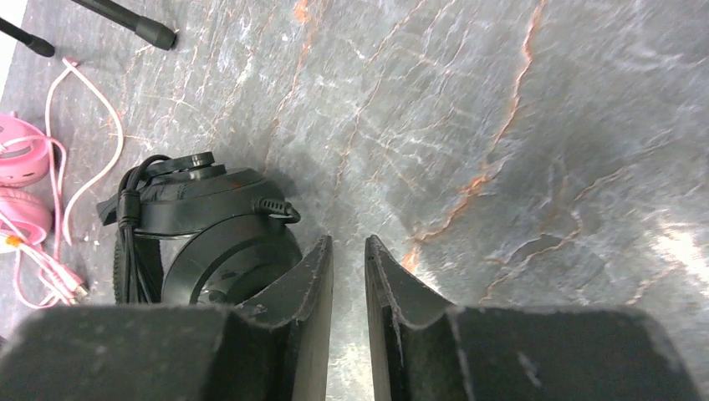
- Suppose a straight sweep across the picture passes the black headphones and then the pink ear cup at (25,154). Does it end on the right or left side?
- Left.
- Suppose a caption reads 'the pink ear cup appears on the right side of the black headphones'. Is the caption correct?
- No.
- Raising the minimum range of a depth filter until one of the pink ear cup or the black headphones is dropped, which goes first?
- The black headphones.
